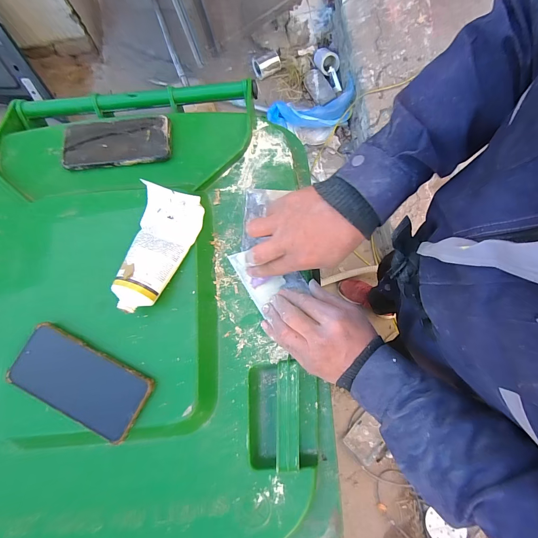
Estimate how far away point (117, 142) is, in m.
0.46
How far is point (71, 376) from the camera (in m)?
0.35
